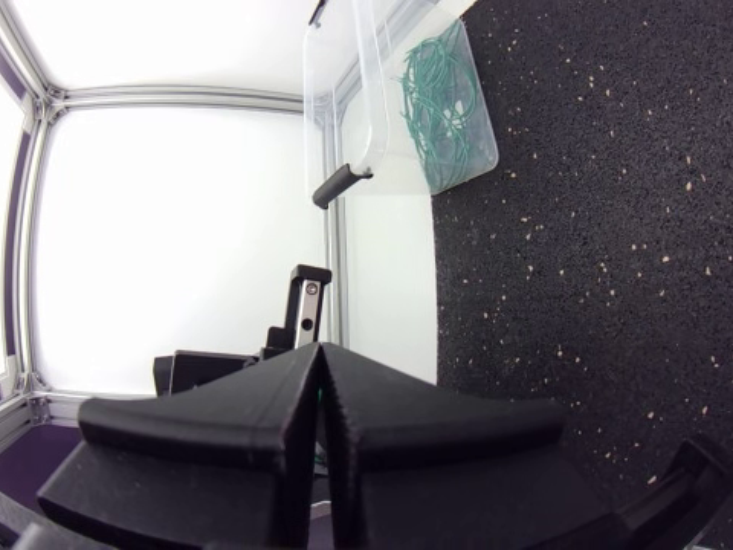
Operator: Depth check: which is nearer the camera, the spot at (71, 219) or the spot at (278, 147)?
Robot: In the depth comparison of the spot at (71, 219) and the spot at (278, 147), the closer one is the spot at (71, 219).
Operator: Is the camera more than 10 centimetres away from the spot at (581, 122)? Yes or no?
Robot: Yes
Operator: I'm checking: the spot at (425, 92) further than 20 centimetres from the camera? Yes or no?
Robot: Yes
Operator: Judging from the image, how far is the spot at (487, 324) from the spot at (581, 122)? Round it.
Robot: The actual distance between the spot at (487, 324) and the spot at (581, 122) is close to 24 centimetres.
